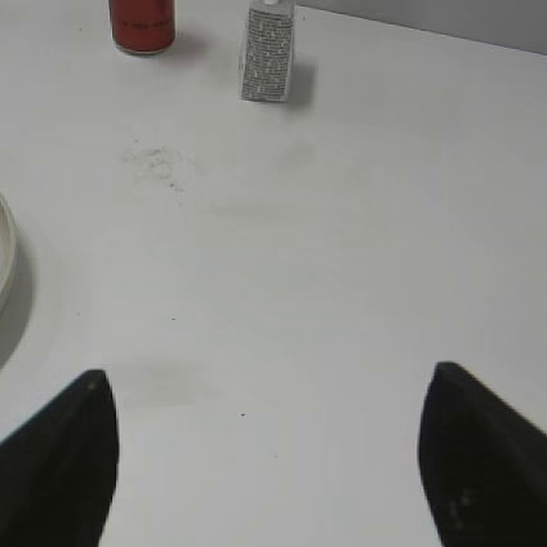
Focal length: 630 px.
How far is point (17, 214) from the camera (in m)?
0.460
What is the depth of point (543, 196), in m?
0.481
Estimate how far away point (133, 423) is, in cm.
35.8
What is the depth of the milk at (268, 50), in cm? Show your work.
True size ≈ 4.1 cm
Endpoints: (243, 47), (293, 53)
Size in the image = sqrt((293 - 243)^2 + (53 - 47)^2) = 50 px
Depth = focal length * true size / size in the image = 630 * 4.1 / 50 = 51.7 cm
